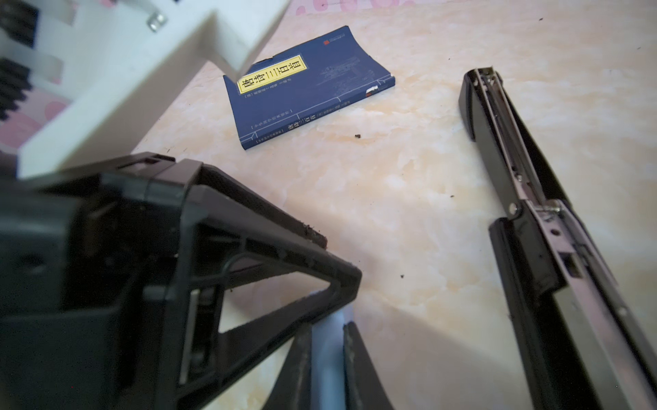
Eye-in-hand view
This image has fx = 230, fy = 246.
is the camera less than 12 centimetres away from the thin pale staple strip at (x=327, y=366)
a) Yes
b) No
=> a) Yes
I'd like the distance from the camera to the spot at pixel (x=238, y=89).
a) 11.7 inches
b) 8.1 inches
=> a) 11.7 inches
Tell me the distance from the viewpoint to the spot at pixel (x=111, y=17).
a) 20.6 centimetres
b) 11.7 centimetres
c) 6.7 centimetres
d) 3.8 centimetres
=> c) 6.7 centimetres
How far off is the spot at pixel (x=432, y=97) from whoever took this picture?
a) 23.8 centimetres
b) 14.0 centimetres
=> a) 23.8 centimetres
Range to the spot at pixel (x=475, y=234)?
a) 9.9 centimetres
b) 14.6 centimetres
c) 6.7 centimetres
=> b) 14.6 centimetres
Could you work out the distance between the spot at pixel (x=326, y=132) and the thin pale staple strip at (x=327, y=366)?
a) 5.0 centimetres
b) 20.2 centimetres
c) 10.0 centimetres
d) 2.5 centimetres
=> b) 20.2 centimetres
